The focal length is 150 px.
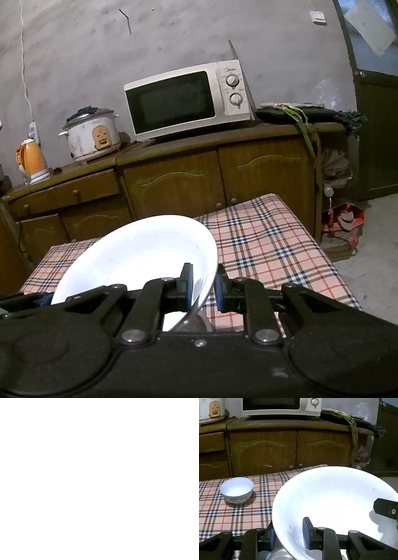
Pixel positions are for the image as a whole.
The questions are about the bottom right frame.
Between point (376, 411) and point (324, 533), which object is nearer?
point (324, 533)

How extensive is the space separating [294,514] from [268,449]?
27.23 inches

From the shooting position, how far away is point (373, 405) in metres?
1.284

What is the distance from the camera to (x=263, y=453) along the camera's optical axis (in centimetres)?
81.0

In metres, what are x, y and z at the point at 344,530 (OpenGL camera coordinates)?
(0.061, -0.067, -0.179)

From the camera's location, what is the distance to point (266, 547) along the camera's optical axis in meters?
0.099

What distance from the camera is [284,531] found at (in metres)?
0.125

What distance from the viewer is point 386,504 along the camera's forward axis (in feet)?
0.473

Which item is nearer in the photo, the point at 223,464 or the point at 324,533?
the point at 324,533

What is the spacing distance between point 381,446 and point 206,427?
5.970ft

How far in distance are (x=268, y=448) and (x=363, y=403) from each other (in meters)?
1.041

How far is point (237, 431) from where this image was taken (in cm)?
72.1

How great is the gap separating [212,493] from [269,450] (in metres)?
0.396

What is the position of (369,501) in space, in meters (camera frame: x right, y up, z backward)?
(0.099, -0.030, -0.186)

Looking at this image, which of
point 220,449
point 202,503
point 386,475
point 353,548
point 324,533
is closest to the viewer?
point 353,548

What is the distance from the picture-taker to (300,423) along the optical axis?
2.566 feet

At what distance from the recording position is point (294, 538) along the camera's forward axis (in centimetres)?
13.9
